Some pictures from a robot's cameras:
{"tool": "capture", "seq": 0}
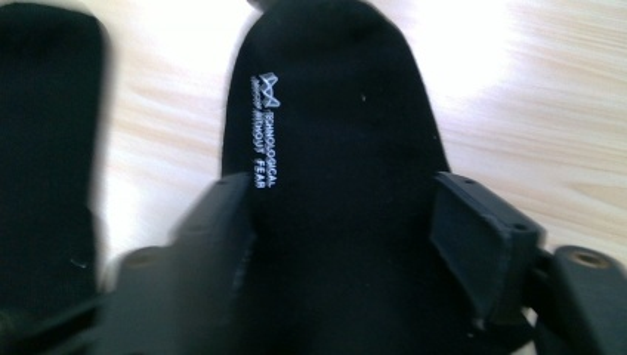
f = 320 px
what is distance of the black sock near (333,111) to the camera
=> 12.9 cm
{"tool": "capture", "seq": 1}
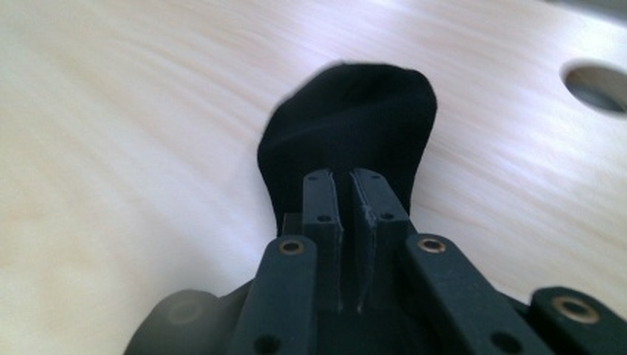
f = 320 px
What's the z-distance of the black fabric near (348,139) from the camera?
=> 13.1 cm
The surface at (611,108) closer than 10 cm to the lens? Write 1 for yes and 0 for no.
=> 0
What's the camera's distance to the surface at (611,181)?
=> 16.6 cm
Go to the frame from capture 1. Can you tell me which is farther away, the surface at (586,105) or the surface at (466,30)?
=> the surface at (466,30)
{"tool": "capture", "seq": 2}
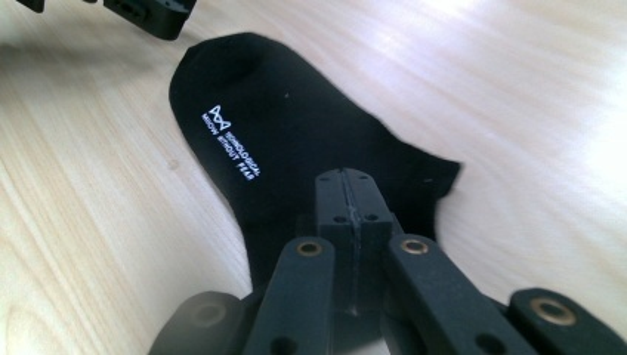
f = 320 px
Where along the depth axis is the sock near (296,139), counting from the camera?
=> 15.5 cm
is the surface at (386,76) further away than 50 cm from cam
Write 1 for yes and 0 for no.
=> 0
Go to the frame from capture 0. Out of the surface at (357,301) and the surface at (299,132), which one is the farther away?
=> the surface at (299,132)
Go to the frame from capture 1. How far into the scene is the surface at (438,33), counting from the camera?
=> 24.0 cm
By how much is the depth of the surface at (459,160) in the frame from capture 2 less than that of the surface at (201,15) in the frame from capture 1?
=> 9.4 cm
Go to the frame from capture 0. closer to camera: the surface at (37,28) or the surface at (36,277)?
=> the surface at (36,277)
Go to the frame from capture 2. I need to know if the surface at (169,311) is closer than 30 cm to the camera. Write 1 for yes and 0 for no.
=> 1
